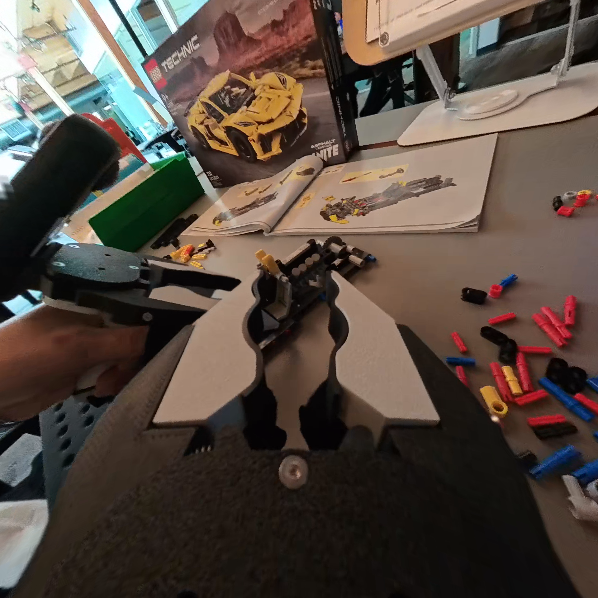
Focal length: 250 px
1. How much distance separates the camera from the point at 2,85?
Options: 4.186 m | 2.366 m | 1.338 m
4.186 m
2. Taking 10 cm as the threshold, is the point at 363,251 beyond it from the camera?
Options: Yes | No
Yes
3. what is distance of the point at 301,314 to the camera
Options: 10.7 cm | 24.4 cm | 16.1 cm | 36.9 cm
24.4 cm
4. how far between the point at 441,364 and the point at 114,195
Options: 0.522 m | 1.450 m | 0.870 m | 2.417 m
0.870 m
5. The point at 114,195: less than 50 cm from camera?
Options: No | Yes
No
